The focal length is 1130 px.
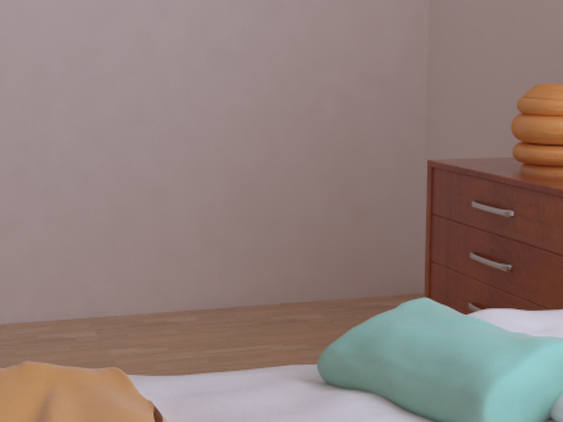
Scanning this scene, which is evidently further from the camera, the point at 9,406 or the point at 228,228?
the point at 228,228

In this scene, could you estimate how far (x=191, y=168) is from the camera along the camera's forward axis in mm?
4079

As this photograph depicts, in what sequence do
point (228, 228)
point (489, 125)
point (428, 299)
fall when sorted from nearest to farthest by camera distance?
point (428, 299), point (489, 125), point (228, 228)

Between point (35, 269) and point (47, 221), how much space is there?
17 cm

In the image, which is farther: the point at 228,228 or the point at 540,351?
the point at 228,228

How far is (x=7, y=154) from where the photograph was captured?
3875 mm

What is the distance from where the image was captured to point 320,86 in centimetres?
419

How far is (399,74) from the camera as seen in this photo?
428cm

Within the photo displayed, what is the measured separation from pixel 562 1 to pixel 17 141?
1.84 metres

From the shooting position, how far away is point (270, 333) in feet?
12.5

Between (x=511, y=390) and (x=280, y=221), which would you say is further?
(x=280, y=221)

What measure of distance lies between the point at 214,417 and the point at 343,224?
233 cm

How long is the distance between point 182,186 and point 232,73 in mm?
439

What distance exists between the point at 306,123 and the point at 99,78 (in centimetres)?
77

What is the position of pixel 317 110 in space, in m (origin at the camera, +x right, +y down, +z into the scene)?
(0.14, -0.37, 4.20)

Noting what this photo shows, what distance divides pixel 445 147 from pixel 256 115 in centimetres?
71

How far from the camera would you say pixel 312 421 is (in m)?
1.93

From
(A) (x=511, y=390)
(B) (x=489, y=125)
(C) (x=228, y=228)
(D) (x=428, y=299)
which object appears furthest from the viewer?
(C) (x=228, y=228)

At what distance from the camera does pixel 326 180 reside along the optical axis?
4.25 meters

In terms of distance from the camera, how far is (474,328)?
2.11 m

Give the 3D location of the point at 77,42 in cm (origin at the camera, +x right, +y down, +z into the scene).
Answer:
(-69, -57, 390)

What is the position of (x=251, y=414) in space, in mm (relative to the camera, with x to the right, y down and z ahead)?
(-53, 361, 1994)

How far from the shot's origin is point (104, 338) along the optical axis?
3.75 meters
